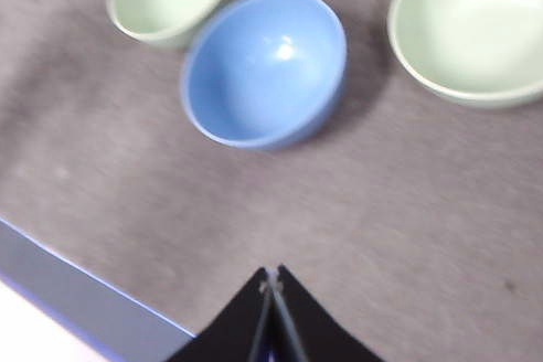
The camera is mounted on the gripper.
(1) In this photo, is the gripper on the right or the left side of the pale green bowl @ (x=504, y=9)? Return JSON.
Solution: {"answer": "left"}
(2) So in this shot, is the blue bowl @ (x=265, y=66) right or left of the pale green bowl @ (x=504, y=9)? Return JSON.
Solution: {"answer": "left"}
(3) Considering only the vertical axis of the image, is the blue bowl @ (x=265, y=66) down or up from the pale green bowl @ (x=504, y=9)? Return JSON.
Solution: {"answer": "down"}
